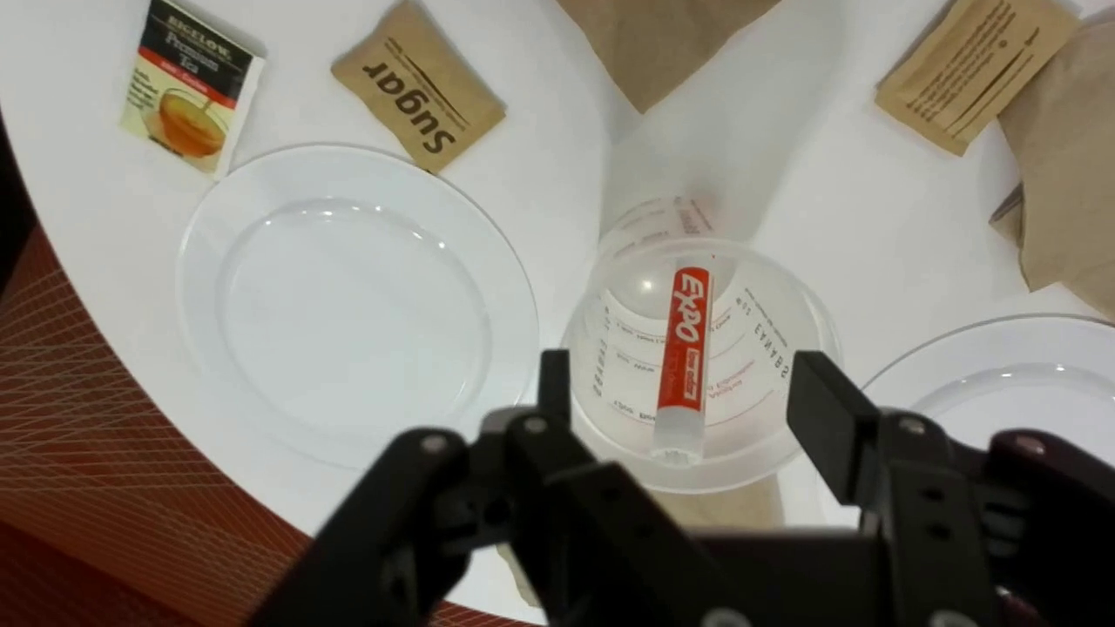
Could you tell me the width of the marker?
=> 1.5 centimeters
